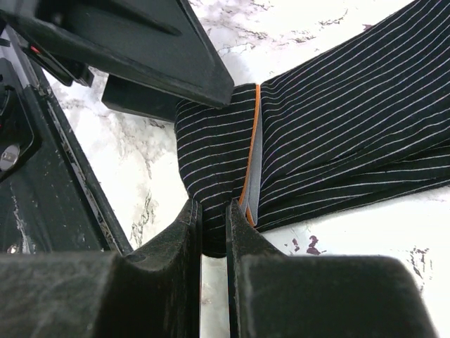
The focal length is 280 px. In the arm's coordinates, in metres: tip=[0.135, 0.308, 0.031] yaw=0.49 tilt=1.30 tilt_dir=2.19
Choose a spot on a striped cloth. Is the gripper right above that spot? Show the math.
Striped cloth: pixel (356, 119)
Going straight down, the gripper lands at: (232, 215)
Gap right in the image ~ 0.077 m
Gap up in the image ~ 0.040 m
Image right, in the arm's axes = (cos(yaw), sin(yaw)) = (cos(0.49), sin(0.49)) = (0.882, 0.471)
Image up, in the arm's axes = (-sin(yaw), cos(yaw)) = (-0.471, 0.882)
Move = gap right * image right + gap up * image up = 0.077 * (0.882, 0.471) + 0.040 * (-0.471, 0.882) = (0.049, 0.072) m
Goal = tip + move = (0.135, 0.308) + (0.049, 0.072) = (0.184, 0.380) m
Distance to move = sqrt(0.049**2 + 0.072**2) = 0.087 m
Lined up (within 0.02 m)? 0.087 >= 0.02, so no
